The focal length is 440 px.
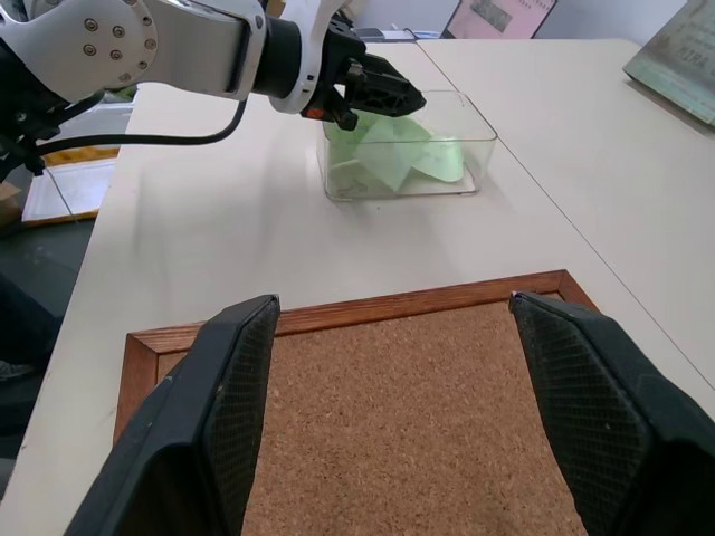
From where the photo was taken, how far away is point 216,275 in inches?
12.06

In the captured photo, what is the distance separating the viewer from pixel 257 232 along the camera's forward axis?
34.1cm

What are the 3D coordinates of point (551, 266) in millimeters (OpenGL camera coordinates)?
(155, 1, -339)

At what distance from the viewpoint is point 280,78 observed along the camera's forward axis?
285mm

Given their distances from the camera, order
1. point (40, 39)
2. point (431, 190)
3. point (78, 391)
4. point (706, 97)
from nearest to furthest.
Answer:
point (40, 39) → point (78, 391) → point (431, 190) → point (706, 97)

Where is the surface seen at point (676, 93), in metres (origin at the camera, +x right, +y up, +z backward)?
(0.441, 0.238, -0.588)

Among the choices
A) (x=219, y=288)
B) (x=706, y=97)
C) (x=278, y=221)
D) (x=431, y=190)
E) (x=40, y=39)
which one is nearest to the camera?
(x=40, y=39)

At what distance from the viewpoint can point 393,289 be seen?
1.006 ft

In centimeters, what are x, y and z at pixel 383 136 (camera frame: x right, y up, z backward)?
(2.8, 11.3, -37.8)

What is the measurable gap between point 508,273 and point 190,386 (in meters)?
0.301

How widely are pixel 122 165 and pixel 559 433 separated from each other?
0.414 meters

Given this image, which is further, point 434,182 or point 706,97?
point 706,97

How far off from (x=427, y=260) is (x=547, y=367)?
0.812 feet

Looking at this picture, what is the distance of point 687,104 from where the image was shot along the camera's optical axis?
57.5 cm

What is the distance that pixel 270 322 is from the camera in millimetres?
97

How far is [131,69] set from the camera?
232mm

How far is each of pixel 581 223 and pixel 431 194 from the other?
13.3cm

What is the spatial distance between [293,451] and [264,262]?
5.67 inches

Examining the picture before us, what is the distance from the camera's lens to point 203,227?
341mm

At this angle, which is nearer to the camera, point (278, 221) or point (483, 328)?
point (483, 328)

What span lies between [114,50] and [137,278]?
0.472 feet

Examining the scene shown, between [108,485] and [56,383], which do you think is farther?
[56,383]

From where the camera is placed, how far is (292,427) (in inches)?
8.76
